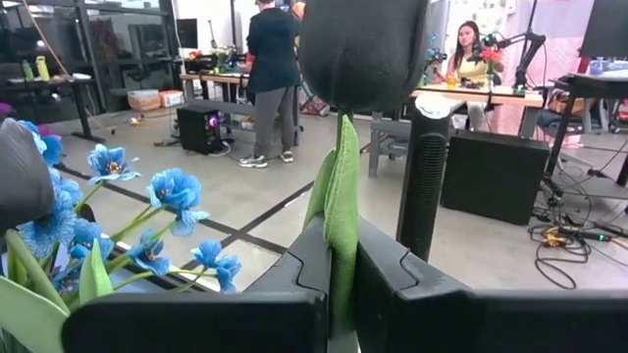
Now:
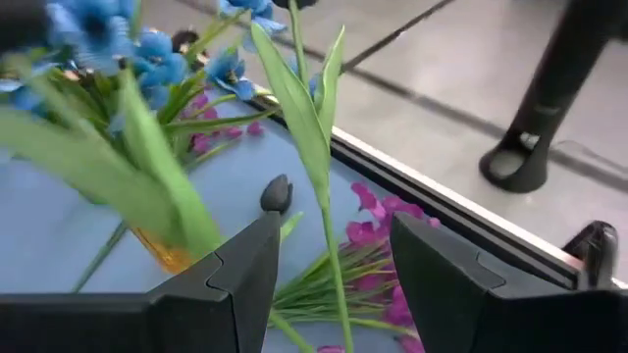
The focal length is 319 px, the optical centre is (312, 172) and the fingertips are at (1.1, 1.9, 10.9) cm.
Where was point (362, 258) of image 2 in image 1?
out of view
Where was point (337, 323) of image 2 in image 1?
out of view
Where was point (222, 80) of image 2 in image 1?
[140, 259]
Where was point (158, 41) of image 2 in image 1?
[88, 230]
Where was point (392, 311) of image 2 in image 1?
out of view
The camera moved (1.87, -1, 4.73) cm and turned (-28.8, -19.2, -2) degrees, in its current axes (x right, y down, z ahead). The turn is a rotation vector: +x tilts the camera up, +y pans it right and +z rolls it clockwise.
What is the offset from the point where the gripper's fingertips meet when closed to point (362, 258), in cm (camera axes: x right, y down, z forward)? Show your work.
Same point in image 1: out of view, so can't triangulate
Depth ≈ 27.8 cm
Right of the camera = (x − centre x) × depth / focal length = (362 − 312) × 27.8 / 319 = 4.4 cm
Down from the camera = (y − centre y) × depth / focal length = (258 − 172) × 27.8 / 319 = 7.5 cm
Offset = (right, down, depth) − fingertips = (4.4, 7.5, 27.8) − (1.1, 1.9, 10.9) = (3.3, 5.6, 16.9) cm
Between the fingers? no
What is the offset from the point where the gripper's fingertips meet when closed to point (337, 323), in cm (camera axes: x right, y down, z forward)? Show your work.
Same point in image 1: out of view, so can't triangulate
Depth ≈ 25.9 cm
Right of the camera = (x − centre x) × depth / focal length = (337 − 312) × 25.9 / 319 = 2.0 cm
Down from the camera = (y − centre y) × depth / focal length = (323 − 172) × 25.9 / 319 = 12.3 cm
Offset = (right, down, depth) − fingertips = (2.0, 12.3, 25.9) − (1.1, 1.9, 10.9) = (0.9, 10.4, 15.0) cm
Between the fingers? no
